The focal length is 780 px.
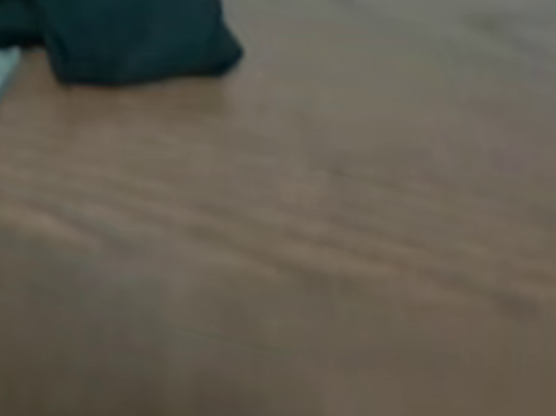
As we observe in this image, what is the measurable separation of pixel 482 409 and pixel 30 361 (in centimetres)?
16.0

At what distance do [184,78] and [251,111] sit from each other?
40 millimetres

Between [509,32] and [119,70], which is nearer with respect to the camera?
[119,70]

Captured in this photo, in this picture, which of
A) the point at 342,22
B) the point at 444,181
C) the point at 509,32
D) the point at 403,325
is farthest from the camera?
the point at 509,32

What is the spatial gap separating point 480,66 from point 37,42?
258 mm

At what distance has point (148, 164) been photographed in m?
0.343

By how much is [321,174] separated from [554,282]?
114 mm

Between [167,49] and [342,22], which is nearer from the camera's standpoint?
[167,49]

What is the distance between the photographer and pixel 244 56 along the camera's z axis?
0.422m

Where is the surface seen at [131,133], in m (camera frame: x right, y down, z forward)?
(-0.067, -0.034, 0.355)

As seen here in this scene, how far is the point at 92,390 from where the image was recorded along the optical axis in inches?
10.30

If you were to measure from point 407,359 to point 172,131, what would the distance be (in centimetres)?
14.9

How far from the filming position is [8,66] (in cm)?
36.3

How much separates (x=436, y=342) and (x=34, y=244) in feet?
0.519

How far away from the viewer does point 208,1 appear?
404mm

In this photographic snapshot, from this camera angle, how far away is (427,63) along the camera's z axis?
1.503 feet

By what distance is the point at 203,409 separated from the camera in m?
0.266

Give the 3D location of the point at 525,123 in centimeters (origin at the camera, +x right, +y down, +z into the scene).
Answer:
(13.9, -4.8, 43.5)

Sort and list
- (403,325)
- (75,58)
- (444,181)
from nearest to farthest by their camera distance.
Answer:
(403,325) → (75,58) → (444,181)

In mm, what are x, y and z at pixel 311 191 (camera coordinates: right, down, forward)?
(15, -8, 354)

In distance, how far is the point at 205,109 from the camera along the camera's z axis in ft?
1.250

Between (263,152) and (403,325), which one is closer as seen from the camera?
(403,325)

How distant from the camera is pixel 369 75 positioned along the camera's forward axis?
435 mm
